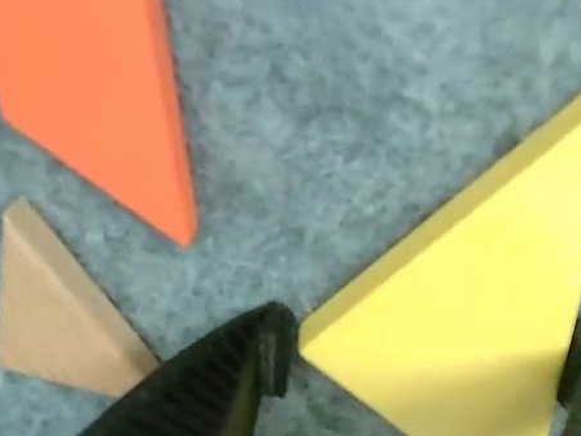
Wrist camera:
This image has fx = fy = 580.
- What's the range from the camera to the orange parallelogram seen at (77, 48)?
- 0.083 meters
- Taking 0.04 meters as the threshold, is the surface at (285, 9) beyond it from the camera? Answer yes or no.
- yes
- distance the orange parallelogram seen at (77, 48) and the yellow triangle seen at (477, 293)
- 0.072 meters
- Which of the surface at (458, 423) and the surface at (476, 60) is at the greater distance from the camera?
- the surface at (458, 423)
- What's the distance from my viewpoint to the yellow triangle seen at (477, 293)?
- 0.097 meters
- Which one is closer to the lens, the surface at (95, 283) or the surface at (319, 62), in this image?
- the surface at (319, 62)
